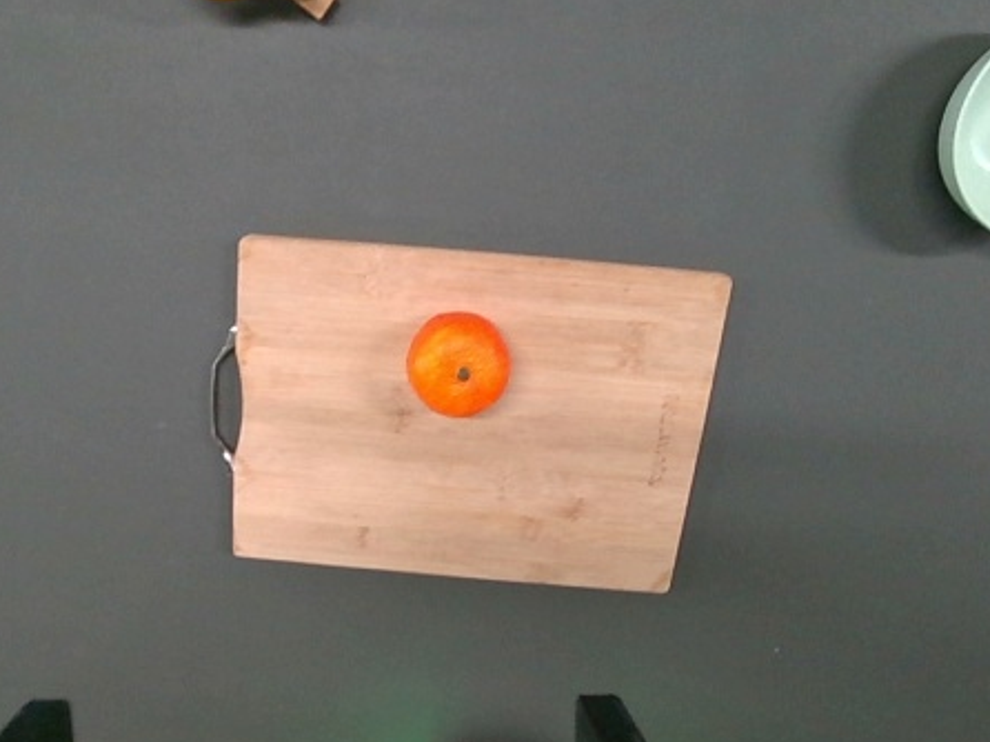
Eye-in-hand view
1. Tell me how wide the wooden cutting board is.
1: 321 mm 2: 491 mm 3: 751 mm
1
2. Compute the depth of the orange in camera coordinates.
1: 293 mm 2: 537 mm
2
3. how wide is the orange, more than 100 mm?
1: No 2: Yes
1
